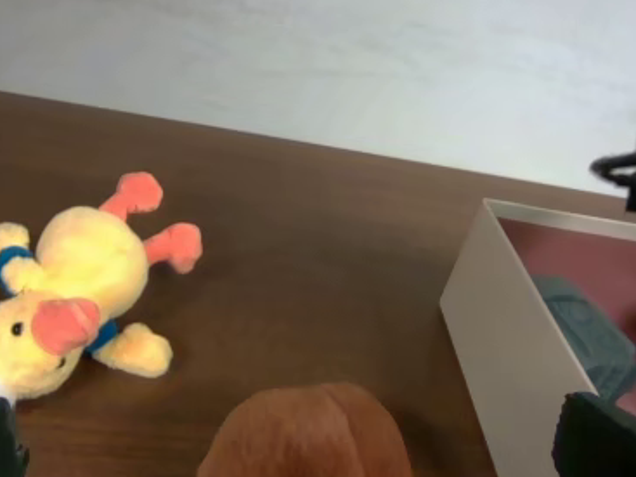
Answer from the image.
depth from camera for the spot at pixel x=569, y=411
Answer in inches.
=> The camera is 3.7 in from the spot at pixel x=569, y=411.
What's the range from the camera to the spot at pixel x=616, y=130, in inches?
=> It's roughly 25.4 in from the lens.
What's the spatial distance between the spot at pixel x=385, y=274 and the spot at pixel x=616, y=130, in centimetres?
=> About 37.9 cm.
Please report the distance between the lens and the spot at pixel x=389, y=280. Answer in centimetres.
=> That's 43.8 cm.
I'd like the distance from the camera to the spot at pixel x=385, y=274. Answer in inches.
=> I'd estimate 17.5 in.
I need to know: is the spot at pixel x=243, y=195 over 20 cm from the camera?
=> yes
